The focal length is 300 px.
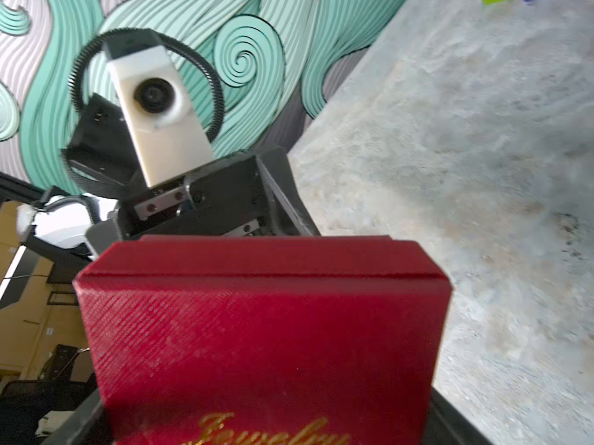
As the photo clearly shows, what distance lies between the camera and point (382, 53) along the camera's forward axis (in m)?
0.599

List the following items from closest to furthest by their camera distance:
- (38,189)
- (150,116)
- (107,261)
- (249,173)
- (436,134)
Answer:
(107,261), (150,116), (249,173), (436,134), (38,189)

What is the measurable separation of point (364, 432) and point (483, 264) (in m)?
0.322

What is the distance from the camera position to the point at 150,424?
65 millimetres

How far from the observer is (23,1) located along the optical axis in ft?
1.417

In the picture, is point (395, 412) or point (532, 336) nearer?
point (395, 412)

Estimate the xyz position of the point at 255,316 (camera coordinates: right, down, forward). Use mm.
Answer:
(-9, 18, 59)

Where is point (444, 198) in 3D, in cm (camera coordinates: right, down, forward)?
(18.0, -2.8, 39.6)

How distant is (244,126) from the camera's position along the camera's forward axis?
67.7 cm

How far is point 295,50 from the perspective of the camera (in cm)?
62.8

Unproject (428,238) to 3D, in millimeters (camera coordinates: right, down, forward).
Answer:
(158, 18, 389)

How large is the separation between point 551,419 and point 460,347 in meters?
0.076

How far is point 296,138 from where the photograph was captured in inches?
29.26

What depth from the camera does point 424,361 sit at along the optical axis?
0.066 meters

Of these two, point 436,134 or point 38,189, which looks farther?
point 38,189

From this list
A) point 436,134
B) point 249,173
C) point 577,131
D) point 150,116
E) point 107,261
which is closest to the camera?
point 107,261

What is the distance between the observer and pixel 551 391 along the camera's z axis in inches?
10.66

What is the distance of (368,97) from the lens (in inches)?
22.59

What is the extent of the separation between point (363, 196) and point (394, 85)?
0.658 ft

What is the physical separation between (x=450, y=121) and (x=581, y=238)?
20.3cm

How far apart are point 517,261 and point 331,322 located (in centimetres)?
33.2

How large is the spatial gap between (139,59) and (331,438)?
16.8 centimetres

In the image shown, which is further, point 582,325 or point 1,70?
point 1,70
